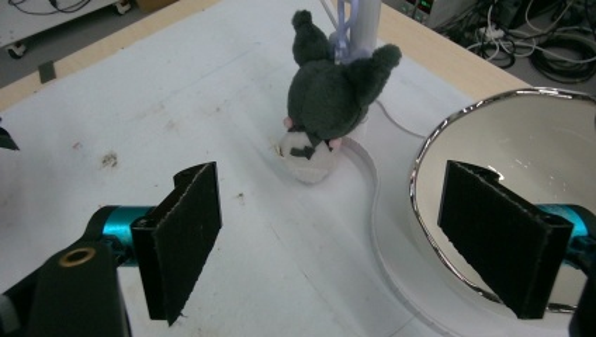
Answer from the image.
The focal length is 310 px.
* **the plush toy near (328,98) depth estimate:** 214 mm
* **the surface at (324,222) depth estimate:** 260 mm
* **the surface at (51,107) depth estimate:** 378 mm
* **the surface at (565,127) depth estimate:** 183 mm
